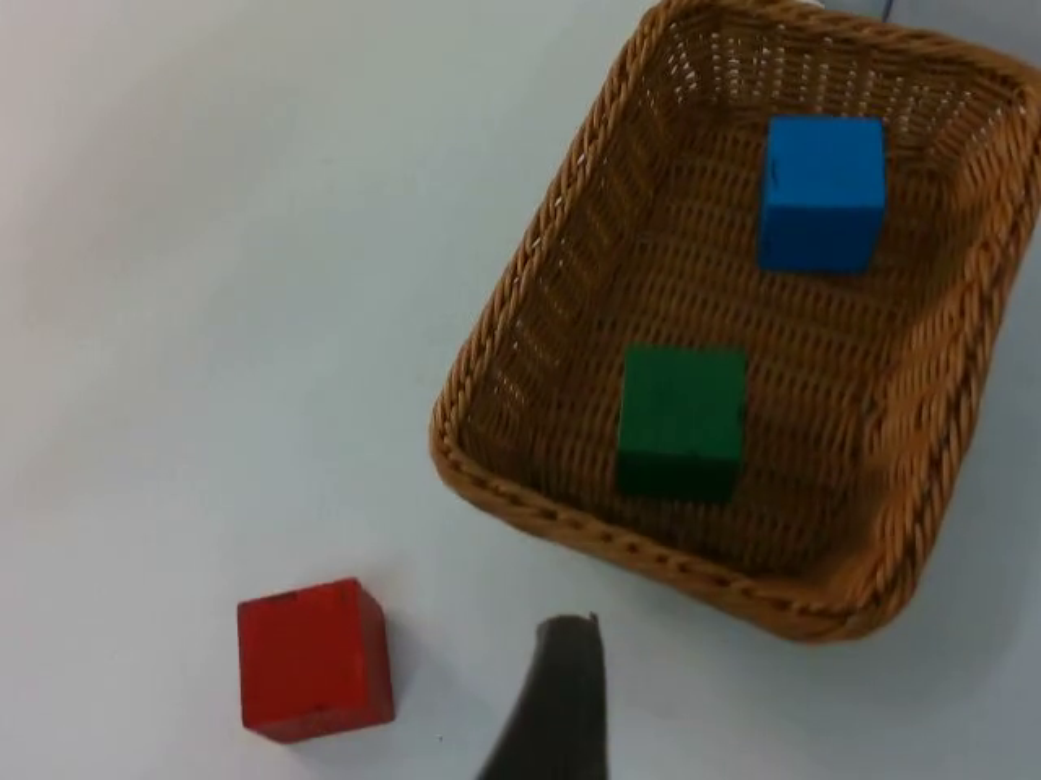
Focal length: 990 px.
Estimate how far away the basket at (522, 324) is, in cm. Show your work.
Real size ≈ 19.8 cm
Edges: (543, 201), (985, 383)
Apparent size = √((985 - 543)² + (383 - 201)²) = 478 px
Depth = focal length · real size / apparent size = 990 · 19.8 / 478 = 41.0 cm
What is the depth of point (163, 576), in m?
0.456
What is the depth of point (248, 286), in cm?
52.2
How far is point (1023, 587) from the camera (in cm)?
41.3
